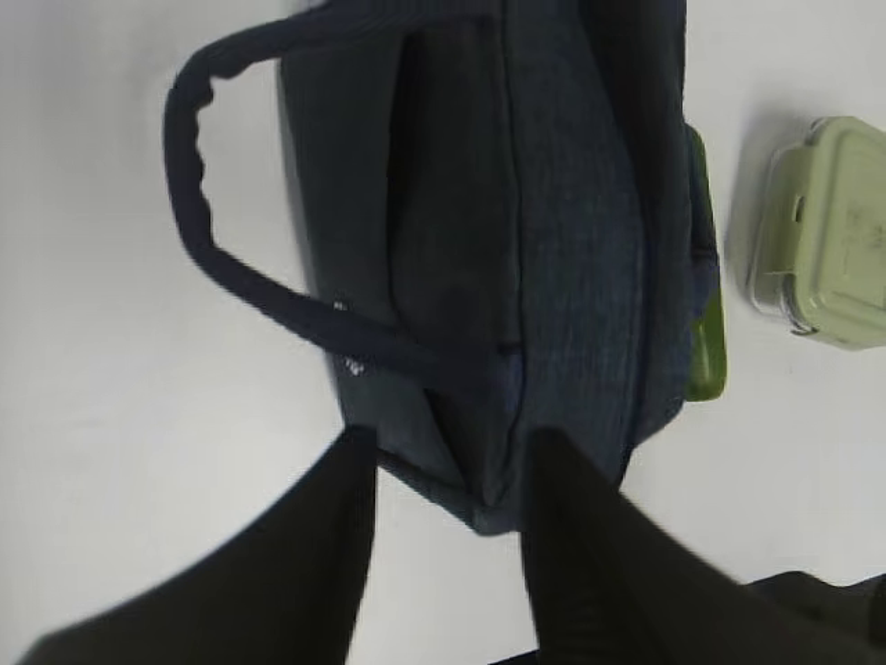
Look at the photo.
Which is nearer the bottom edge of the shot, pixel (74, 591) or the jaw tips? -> pixel (74, 591)
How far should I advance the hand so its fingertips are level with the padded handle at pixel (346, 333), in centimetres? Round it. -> 11 centimetres
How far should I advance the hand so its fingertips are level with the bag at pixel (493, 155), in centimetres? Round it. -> 11 centimetres
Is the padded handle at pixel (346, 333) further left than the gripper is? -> yes
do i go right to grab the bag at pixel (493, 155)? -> yes
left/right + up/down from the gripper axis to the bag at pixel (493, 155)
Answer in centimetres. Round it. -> 1 centimetre right, 4 centimetres up
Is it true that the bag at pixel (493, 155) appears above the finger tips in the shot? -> yes
